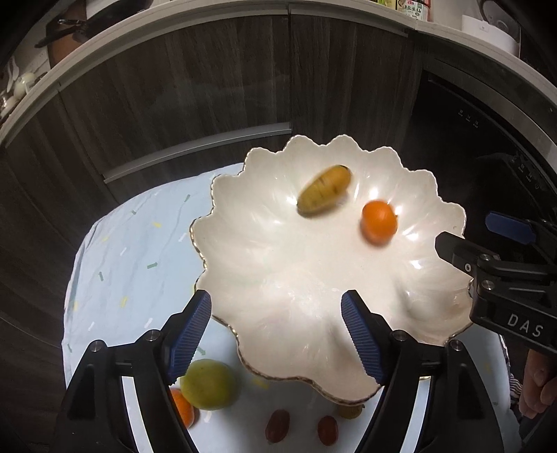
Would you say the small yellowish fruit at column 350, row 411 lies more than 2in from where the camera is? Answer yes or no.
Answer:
Yes.
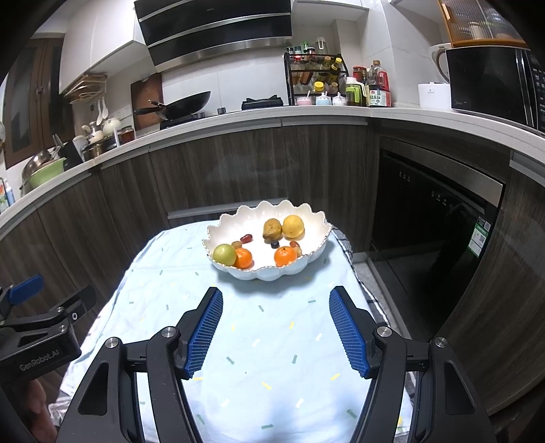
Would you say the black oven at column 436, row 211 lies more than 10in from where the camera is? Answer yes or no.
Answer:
Yes.
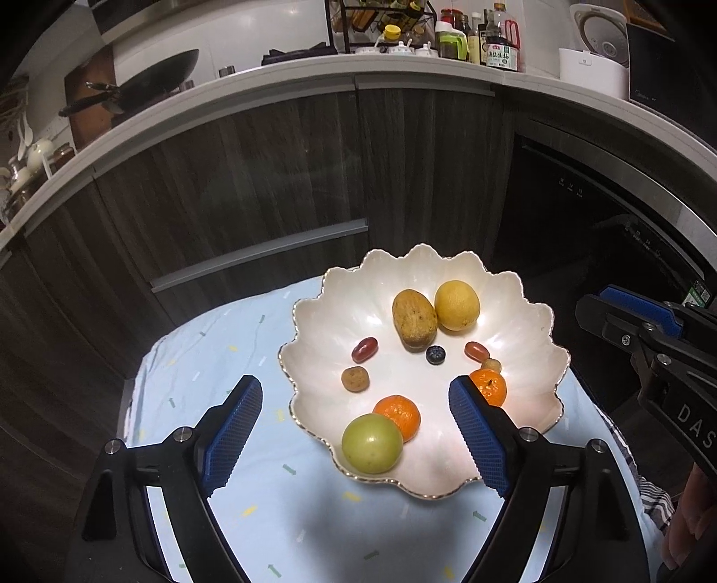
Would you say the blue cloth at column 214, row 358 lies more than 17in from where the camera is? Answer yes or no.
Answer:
No.
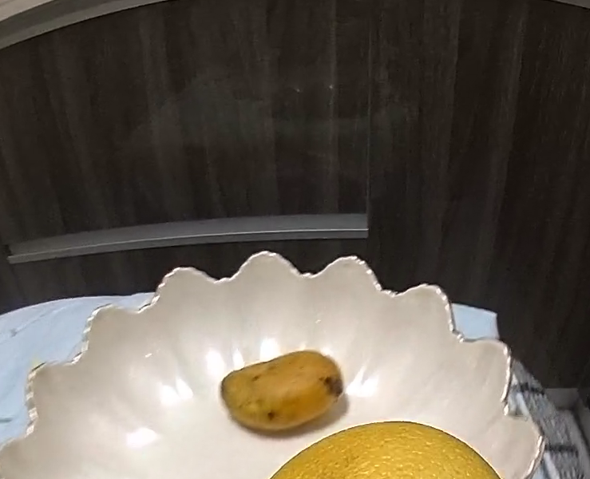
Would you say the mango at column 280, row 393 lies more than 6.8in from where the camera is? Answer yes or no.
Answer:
Yes.
